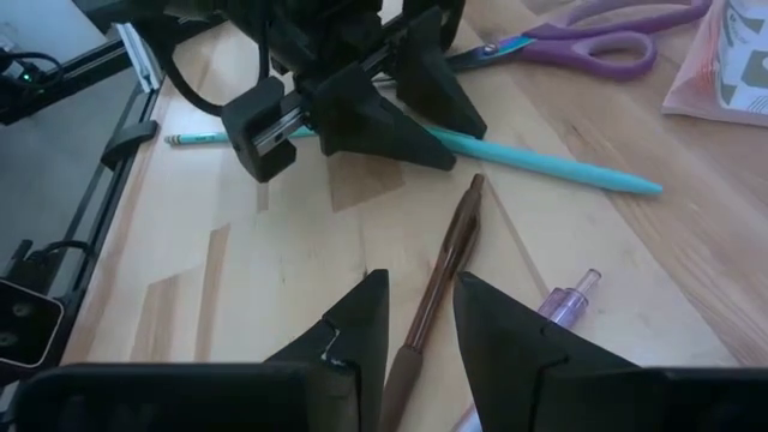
fingertips to the dark brown pen located at <455, 234>, forward component along the gripper's axis only?
Approx. 3.1 inches.
From the wrist camera view, is the dark brown pen located at <455, 234> on the gripper's left side?
No.
